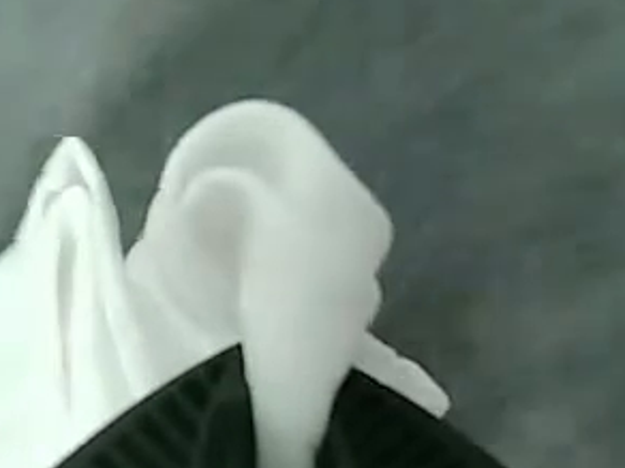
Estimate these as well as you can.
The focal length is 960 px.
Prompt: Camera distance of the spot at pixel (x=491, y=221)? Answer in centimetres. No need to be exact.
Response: 25 cm

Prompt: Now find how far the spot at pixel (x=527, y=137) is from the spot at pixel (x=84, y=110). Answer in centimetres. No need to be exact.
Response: 12 cm

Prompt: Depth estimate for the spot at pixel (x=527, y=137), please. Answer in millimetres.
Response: 248 mm

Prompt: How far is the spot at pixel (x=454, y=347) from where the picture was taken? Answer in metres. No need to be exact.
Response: 0.25 m

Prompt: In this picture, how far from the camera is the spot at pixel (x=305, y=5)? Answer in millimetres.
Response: 259 mm

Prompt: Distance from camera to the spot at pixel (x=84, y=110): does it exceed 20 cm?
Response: yes

